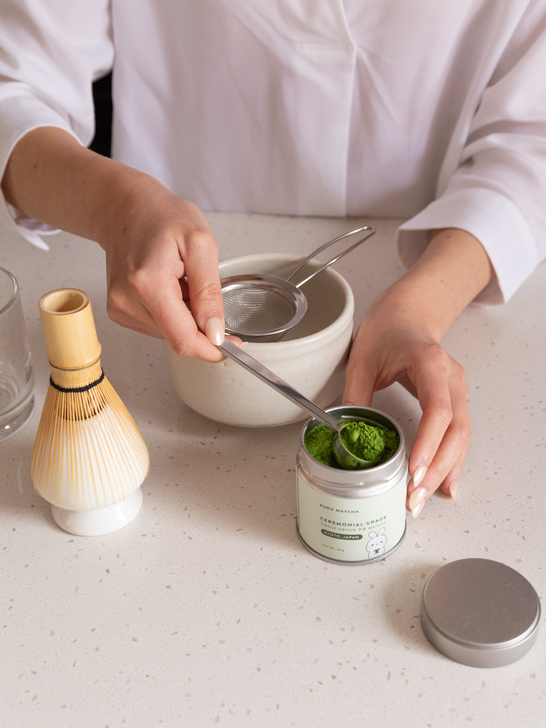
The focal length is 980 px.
Of the two, the point at column 245, row 536 and the point at column 476, row 372, the one nearest the camera is the point at column 245, row 536.
Checking the stainless steel sieve against the point at column 382, row 622, the farther from the camera turns out to be the stainless steel sieve.
The depth of the matcha tin is 0.512 m.
The distance from the camera to the bamboo matcha whisk is 0.540 m.
The z-distance from the camera to the metal spoon is 0.545 m.
